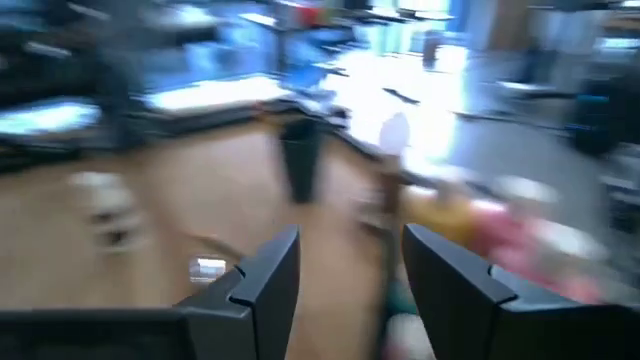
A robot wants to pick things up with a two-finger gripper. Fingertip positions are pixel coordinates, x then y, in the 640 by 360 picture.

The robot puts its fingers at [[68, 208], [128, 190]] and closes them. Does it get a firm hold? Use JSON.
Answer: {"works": true}

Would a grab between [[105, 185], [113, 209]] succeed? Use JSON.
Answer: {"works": true}

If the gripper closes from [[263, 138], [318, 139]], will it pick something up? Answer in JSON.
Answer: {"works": false, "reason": "finger_hits_object"}

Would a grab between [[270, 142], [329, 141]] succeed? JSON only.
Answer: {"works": true}

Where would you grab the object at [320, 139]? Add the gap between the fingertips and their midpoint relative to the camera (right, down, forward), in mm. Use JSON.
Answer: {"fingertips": [[267, 146], [332, 146]], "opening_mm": 90, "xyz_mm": [-37, -46, 451]}

